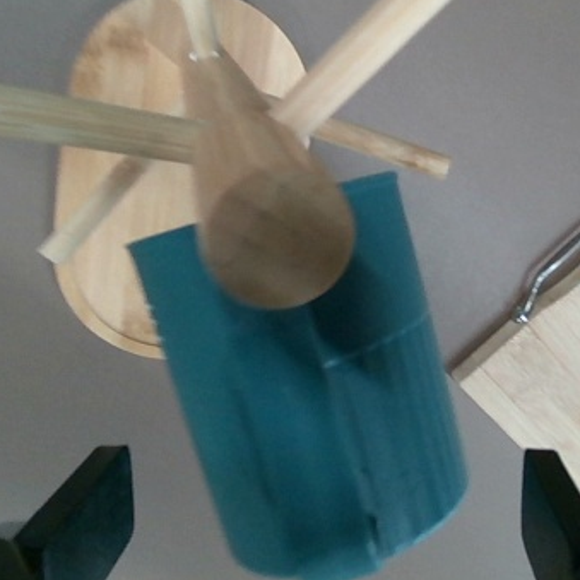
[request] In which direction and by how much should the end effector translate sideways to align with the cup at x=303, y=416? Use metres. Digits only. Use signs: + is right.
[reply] -0.003
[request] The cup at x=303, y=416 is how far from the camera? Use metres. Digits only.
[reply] 0.142
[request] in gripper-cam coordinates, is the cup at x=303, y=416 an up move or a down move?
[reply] up
